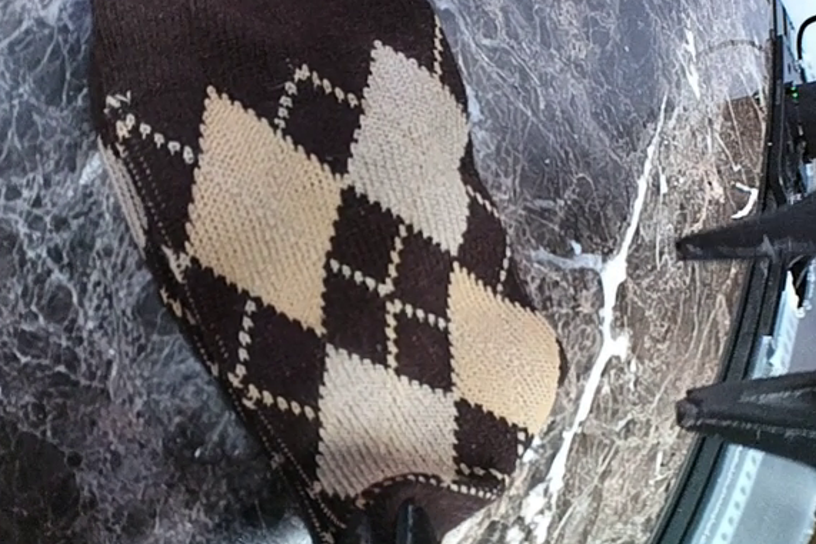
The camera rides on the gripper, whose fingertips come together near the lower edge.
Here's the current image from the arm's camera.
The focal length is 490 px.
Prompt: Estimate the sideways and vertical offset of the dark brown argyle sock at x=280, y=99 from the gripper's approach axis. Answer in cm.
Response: 2.2 to the left and 7.7 up

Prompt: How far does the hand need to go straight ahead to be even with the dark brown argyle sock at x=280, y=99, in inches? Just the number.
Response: 1.5

